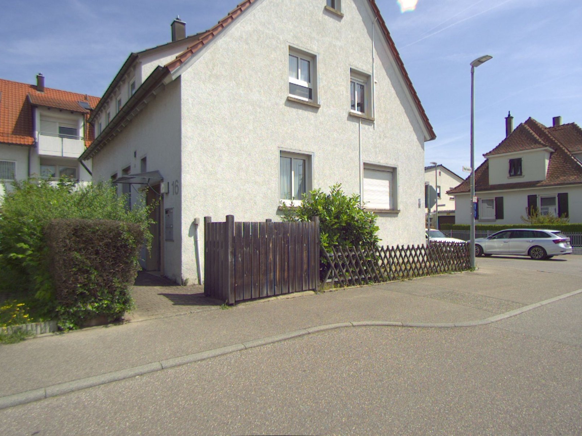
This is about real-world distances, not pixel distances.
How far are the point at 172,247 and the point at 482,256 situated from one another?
14.4m

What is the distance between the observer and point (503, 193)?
28.3m

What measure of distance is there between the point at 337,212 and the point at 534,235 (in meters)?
13.6

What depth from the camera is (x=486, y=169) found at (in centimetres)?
2924

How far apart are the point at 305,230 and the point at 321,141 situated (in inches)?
145

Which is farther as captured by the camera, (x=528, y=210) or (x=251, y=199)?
(x=528, y=210)

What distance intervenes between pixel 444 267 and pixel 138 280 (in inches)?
323

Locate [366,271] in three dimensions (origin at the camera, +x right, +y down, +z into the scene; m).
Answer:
(1.75, 1.20, 8.38)

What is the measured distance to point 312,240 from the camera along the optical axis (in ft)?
23.9

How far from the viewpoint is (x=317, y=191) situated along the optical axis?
32.5 ft

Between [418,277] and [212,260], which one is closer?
[212,260]

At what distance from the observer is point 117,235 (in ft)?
15.8

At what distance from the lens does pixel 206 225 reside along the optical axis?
263 inches

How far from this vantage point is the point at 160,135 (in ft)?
27.5

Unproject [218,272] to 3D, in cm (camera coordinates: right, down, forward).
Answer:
(-128, 92, 627)

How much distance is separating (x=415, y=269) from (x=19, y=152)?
23.7m

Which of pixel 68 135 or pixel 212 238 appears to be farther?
pixel 68 135

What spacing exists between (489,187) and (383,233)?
69.7ft

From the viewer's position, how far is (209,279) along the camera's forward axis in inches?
255

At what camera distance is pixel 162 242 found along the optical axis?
8308 mm

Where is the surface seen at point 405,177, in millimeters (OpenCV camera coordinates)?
(3904, -1355, 12443)

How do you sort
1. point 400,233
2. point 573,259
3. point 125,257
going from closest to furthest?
1. point 125,257
2. point 400,233
3. point 573,259

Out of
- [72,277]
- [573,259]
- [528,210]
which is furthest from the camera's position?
[528,210]
